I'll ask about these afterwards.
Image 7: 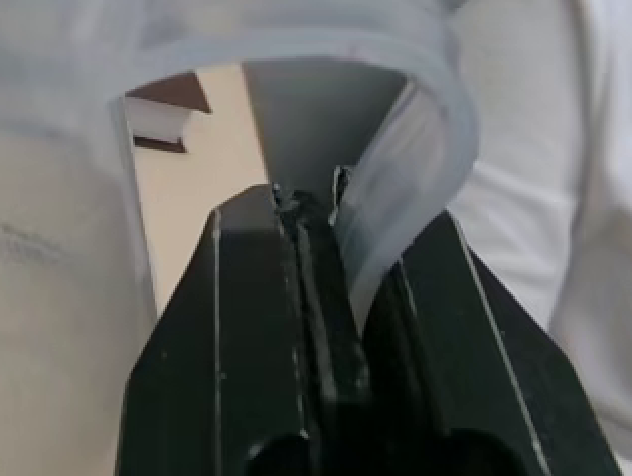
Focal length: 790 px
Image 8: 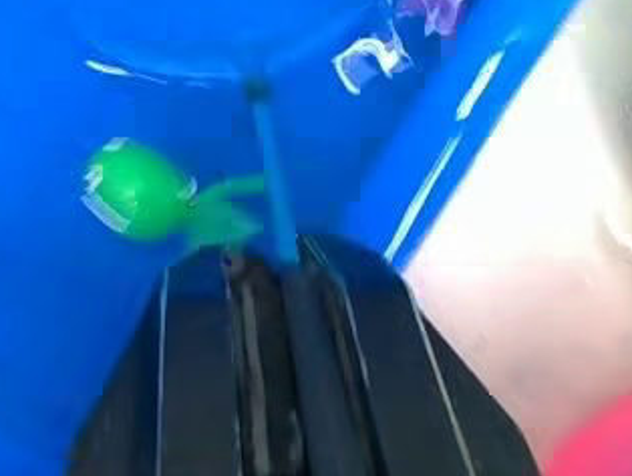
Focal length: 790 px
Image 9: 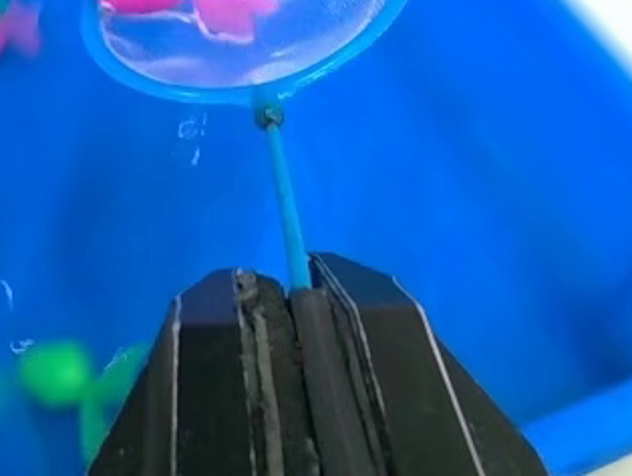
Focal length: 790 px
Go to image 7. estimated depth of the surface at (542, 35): 52.6cm
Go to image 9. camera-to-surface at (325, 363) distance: 6.9cm
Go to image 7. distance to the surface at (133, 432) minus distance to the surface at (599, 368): -51.4cm
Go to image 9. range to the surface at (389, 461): 6.1cm
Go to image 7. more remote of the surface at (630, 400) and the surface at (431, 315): The surface at (630, 400)
